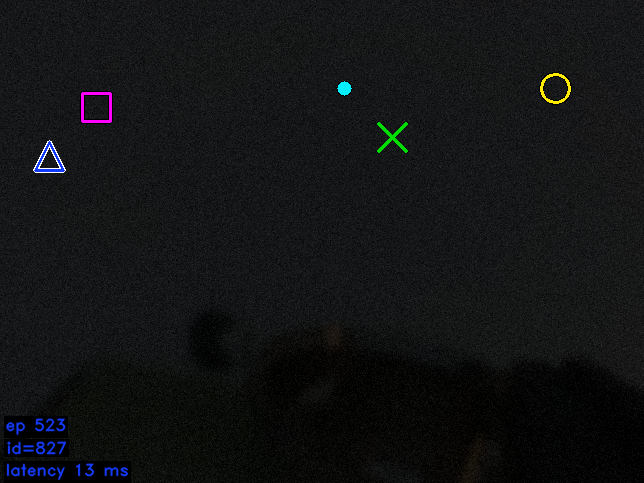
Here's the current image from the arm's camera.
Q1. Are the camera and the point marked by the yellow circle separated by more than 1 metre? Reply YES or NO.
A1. NO

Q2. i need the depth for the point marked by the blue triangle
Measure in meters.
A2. 0.509 metres

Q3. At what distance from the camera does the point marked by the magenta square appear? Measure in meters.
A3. 0.497 metres

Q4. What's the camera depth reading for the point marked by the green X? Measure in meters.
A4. 0.508 metres

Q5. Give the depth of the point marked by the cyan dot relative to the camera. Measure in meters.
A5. 0.498 metres

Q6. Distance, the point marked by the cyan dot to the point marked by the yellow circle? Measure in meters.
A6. 0.171 metres

